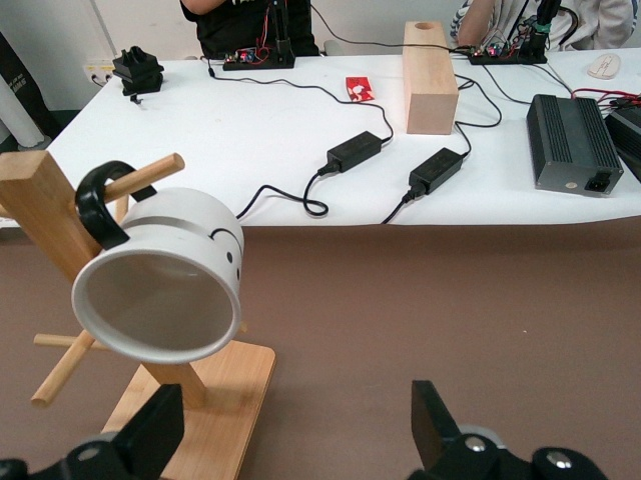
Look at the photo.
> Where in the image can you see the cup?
[161, 289]
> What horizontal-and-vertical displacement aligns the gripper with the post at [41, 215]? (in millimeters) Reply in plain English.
It needs 147 millimetres left and 74 millimetres up.
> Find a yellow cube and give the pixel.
I'd need a view that shows the yellow cube, and this one doesn't.
